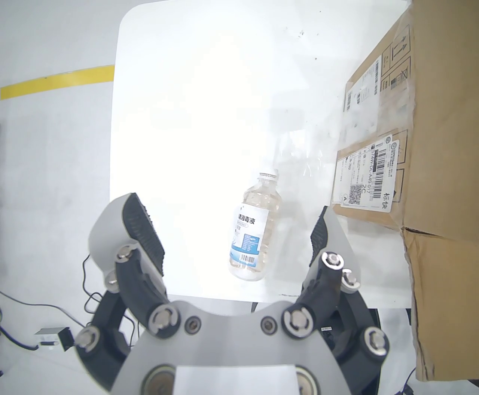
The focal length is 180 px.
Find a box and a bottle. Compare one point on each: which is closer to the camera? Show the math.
Box: at (408, 168), depth ≈ 14.9 cm
Bottle: at (262, 201), depth ≈ 27.1 cm
Compare the depths: 14.9 < 27.1
Closer: box
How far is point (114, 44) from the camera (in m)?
1.013
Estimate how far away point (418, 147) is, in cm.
13.9
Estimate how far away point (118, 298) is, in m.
0.076
